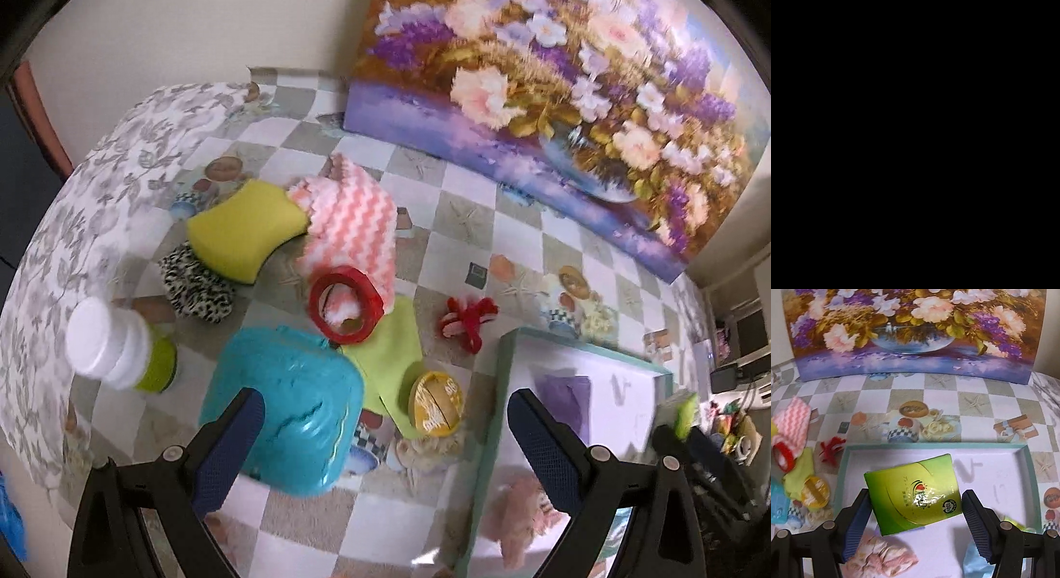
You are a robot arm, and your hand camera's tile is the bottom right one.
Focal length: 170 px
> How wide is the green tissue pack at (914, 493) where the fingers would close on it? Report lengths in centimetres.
6.0 cm
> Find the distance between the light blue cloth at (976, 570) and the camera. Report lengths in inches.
6.5 in
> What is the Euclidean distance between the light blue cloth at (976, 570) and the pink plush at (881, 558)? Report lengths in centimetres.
12.3 cm
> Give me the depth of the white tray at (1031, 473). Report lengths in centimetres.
22.1 cm
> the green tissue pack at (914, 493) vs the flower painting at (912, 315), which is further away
the flower painting
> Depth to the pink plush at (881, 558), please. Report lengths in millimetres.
178 mm
